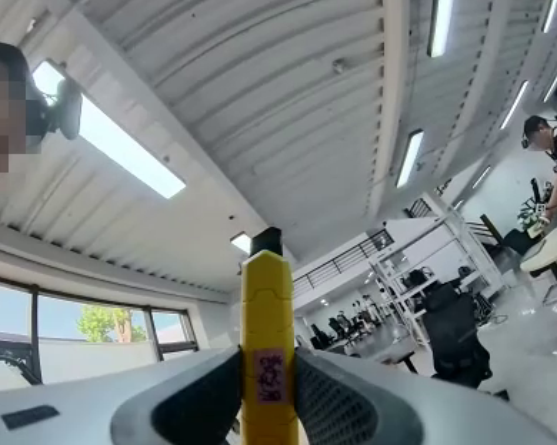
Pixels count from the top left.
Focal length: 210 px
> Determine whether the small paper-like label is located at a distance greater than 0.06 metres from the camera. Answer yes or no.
Yes
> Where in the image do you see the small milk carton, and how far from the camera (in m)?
No small milk carton in view
